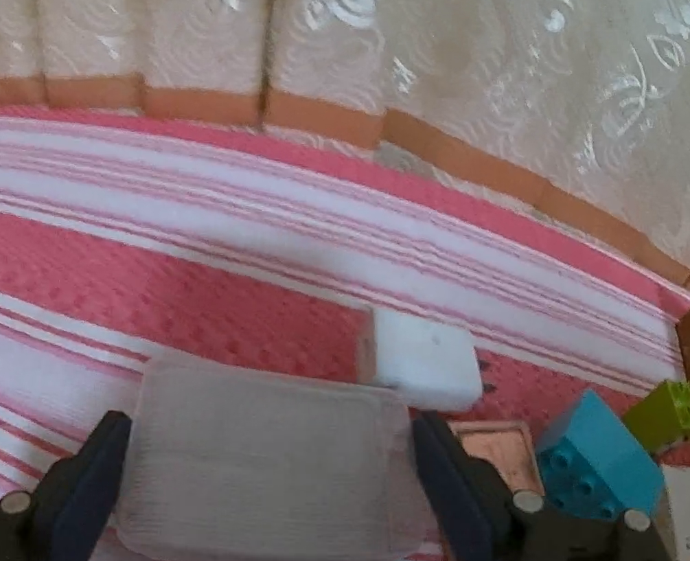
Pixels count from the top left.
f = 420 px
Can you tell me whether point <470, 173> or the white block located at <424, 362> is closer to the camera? white block located at <424, 362>
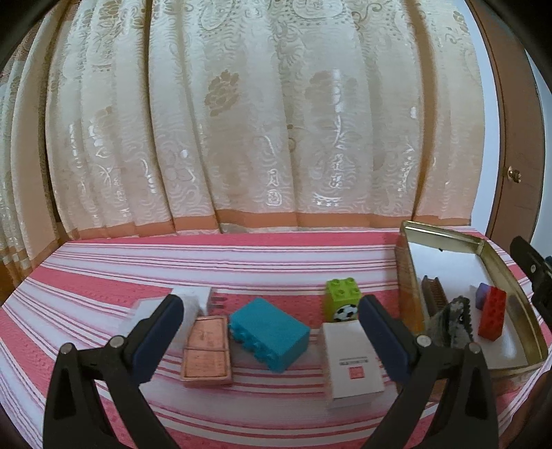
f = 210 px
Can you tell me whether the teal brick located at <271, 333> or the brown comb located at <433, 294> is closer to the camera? teal brick
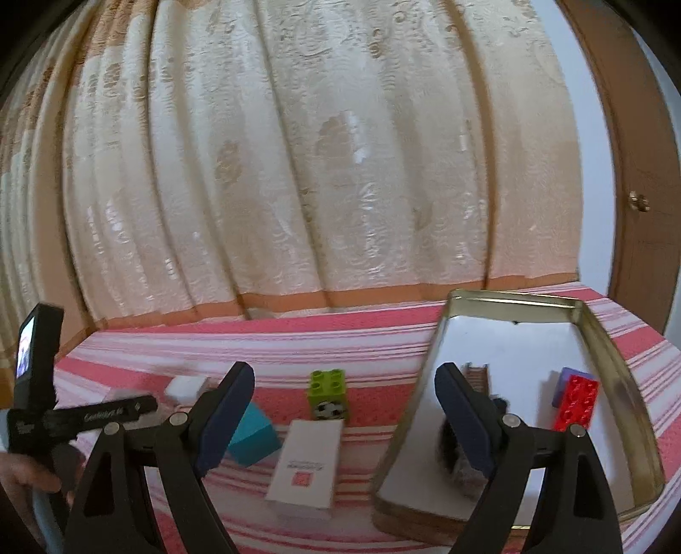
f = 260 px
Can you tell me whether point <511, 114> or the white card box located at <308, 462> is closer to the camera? white card box located at <308, 462>
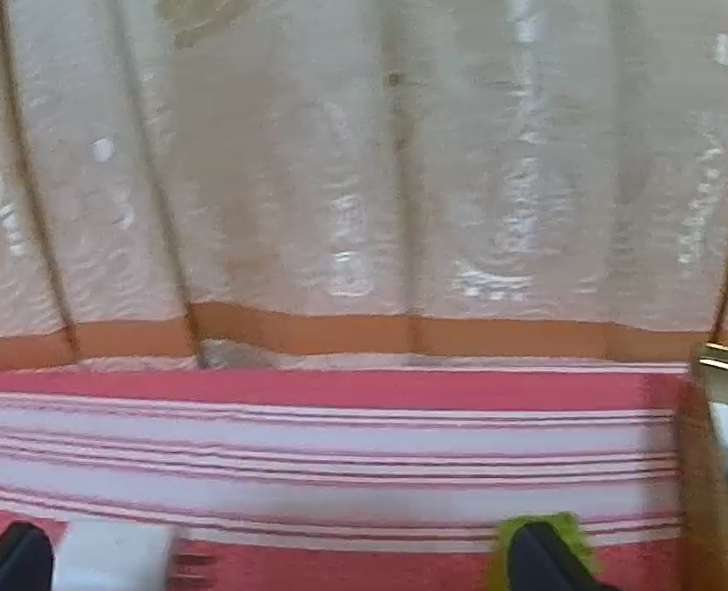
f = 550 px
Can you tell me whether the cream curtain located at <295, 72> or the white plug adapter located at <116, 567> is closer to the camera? white plug adapter
